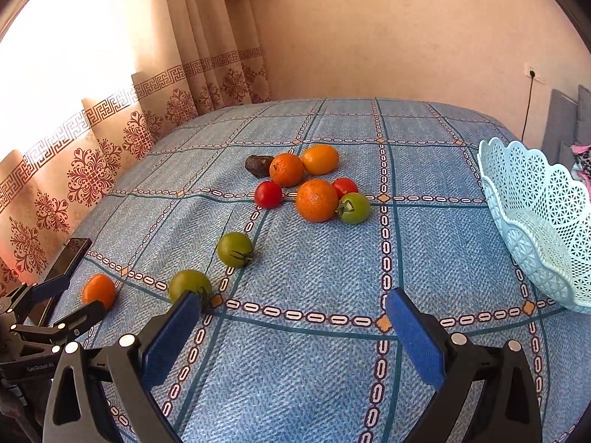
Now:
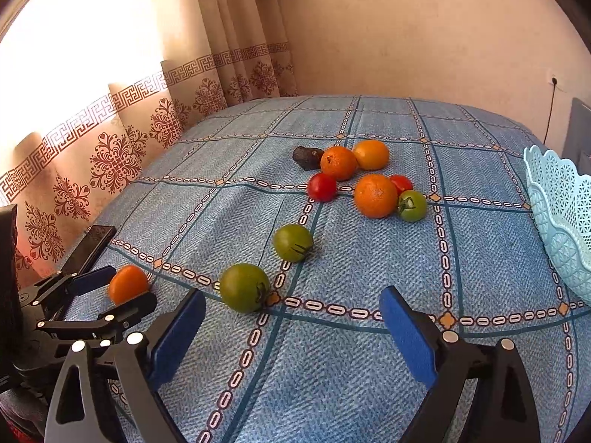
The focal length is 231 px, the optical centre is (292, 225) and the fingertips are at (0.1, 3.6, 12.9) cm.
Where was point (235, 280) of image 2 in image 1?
[180, 285]
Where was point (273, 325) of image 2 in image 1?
[216, 325]
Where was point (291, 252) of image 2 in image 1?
[230, 258]
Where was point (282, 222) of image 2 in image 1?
[230, 229]
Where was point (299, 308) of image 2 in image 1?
[238, 310]
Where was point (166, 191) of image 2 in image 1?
[134, 204]
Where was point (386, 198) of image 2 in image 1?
[323, 203]
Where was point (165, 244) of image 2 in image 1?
[131, 254]
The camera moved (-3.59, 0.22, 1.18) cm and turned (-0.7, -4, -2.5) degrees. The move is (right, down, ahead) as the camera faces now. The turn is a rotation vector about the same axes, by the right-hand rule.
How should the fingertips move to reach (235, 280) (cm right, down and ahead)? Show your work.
Same point in image 1: (180, 285)
Lens distortion: too large to triangulate
Estimated depth ~ 14.1 cm
Right of the camera ~ -3.6 cm
Down from the camera ~ 3.5 cm
Offset = (right, down, depth) - fingertips = (-3.6, 3.5, 14.1) - (0.1, 3.6, 12.9) = (-3.7, -0.1, 1.2) cm
Would closing now pinch that exact spot? maybe
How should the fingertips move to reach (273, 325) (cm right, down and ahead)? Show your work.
Same point in image 1: (216, 325)
Lens distortion: too large to triangulate
Estimated depth ~ 14.4 cm
Right of the camera ~ -1.3 cm
Down from the camera ~ 6.7 cm
Offset = (right, down, depth) - fingertips = (-1.3, 6.7, 14.4) - (0.1, 3.6, 12.9) = (-1.4, 3.1, 1.5) cm
Would closing now pinch that exact spot? no
